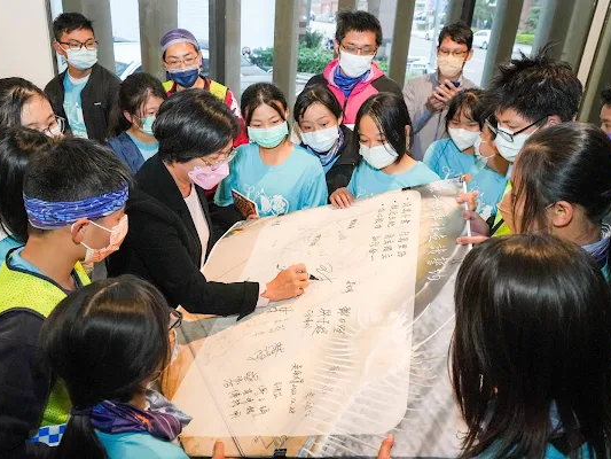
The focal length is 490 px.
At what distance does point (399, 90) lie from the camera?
9.41 ft

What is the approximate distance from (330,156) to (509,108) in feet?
2.90

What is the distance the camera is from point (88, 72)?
3.05 meters

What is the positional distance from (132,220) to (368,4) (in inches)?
141

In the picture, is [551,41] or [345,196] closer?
[345,196]

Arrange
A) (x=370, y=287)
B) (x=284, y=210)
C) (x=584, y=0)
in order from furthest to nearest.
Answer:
(x=584, y=0) → (x=284, y=210) → (x=370, y=287)

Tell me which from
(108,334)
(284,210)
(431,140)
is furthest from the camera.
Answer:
(431,140)

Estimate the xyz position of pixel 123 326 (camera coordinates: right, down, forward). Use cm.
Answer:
(-35, 19, 95)

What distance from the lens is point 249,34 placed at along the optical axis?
432 cm

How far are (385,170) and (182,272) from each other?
111cm

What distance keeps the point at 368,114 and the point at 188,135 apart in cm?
85

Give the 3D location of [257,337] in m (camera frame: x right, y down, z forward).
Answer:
(-0.15, 0.33, 1.49)

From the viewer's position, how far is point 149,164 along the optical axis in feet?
5.93

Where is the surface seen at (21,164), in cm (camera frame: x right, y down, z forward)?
(-81, -18, 138)

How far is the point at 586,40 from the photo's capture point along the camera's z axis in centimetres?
420

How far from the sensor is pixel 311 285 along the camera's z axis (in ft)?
5.51

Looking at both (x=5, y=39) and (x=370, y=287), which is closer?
(x=370, y=287)

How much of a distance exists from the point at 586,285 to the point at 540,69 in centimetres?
140

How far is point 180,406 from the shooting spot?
1.29 metres

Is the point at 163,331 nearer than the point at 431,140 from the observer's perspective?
Yes

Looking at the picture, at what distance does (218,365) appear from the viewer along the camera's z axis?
1404mm

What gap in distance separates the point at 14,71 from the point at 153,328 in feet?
10.2

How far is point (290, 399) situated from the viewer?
1.27m
